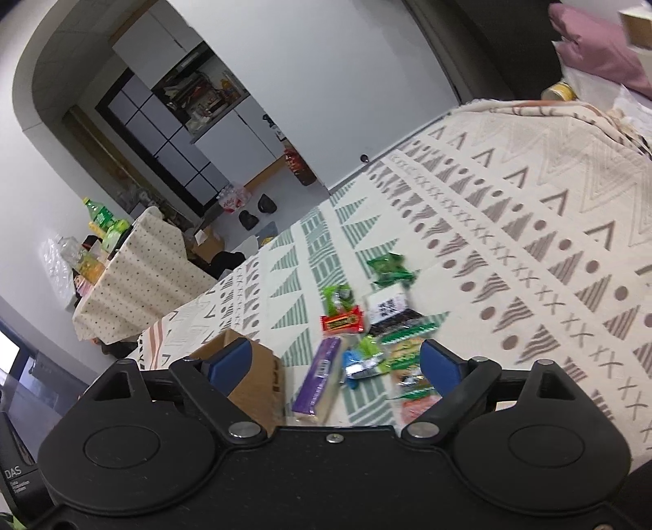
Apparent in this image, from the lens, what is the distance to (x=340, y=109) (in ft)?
4.437

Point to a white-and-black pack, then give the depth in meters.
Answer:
(389, 308), 0.336 meters

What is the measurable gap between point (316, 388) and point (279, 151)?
2.558 metres

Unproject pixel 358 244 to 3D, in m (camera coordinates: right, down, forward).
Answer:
(0.039, -0.040, 0.492)

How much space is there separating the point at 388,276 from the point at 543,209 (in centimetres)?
21.8

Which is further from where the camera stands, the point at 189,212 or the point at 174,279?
the point at 189,212

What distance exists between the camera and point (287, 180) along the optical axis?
227.2cm

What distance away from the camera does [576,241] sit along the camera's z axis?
0.251 m

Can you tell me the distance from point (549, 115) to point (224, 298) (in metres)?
0.743

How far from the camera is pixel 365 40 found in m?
1.149

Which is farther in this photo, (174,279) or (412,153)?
(174,279)

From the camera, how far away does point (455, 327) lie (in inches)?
11.68

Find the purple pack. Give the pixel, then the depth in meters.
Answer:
(318,378), 0.329 meters

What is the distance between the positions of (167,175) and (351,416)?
338.1 cm

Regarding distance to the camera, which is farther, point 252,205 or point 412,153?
point 252,205

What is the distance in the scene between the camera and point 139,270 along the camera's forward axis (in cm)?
84.4

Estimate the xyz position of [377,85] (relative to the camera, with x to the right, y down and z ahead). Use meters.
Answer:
(0.216, -0.908, 1.303)

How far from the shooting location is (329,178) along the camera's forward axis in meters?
1.580

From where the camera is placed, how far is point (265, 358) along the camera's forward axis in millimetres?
368

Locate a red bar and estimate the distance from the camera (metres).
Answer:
(342,322), 0.382 metres
